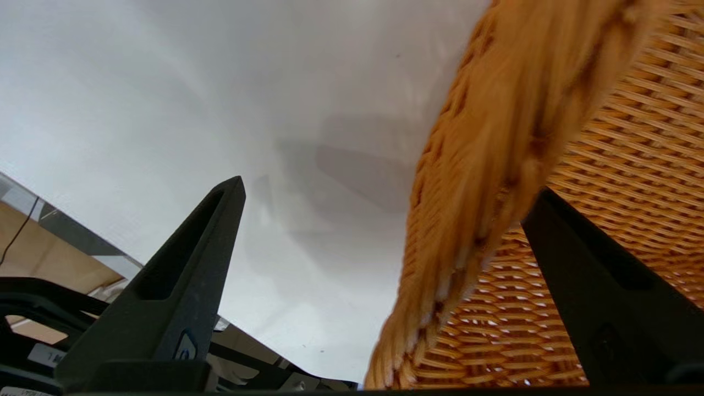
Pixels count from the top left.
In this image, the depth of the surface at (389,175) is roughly 172 millimetres.
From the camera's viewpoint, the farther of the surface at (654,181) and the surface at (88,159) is the surface at (654,181).
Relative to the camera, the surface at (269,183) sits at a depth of 165 millimetres.
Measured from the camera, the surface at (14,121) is 130 millimetres away.
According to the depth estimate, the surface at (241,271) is 199 millimetres from the camera.
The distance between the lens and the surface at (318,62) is 134 millimetres.
